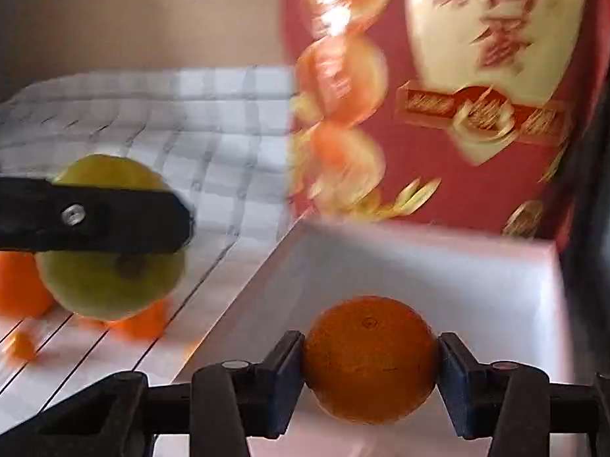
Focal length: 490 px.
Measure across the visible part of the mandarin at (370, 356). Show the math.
Real size ≈ 3.3 cm
Opposite edges: (370, 296), (370, 423)
Apparent size = 423 − 296 = 127 px
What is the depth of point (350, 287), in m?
0.392
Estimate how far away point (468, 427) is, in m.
0.094
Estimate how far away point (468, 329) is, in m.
0.363
